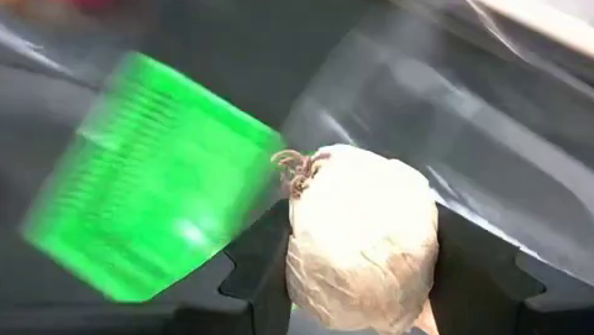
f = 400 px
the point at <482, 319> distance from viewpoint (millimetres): 69
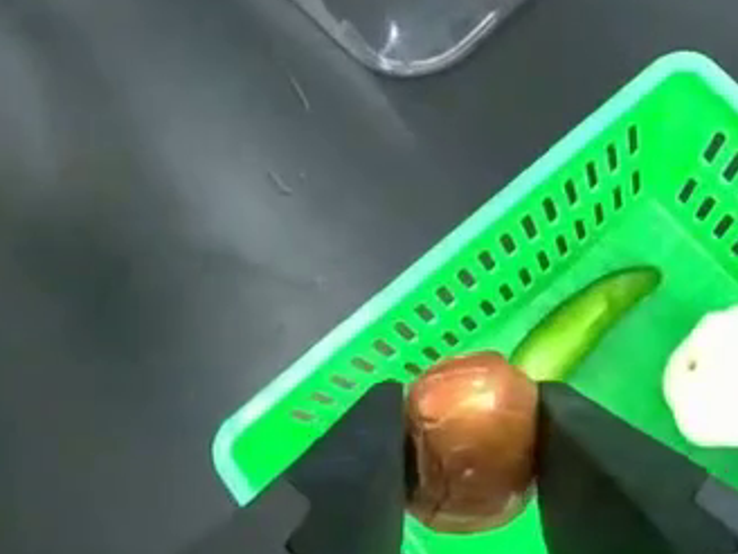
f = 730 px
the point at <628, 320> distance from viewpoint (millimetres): 211
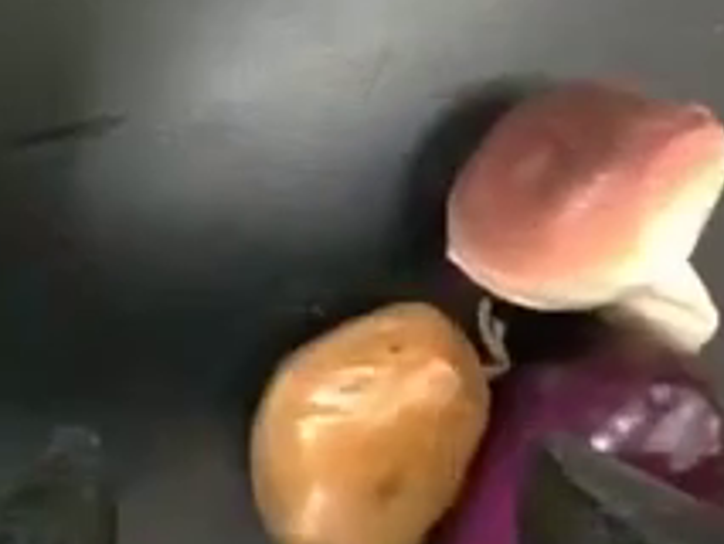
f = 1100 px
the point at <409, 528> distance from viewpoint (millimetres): 123
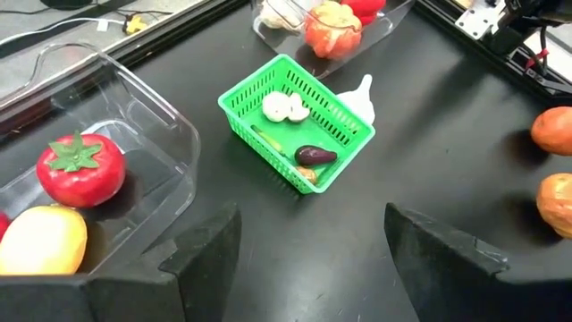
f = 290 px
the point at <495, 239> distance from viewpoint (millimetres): 376
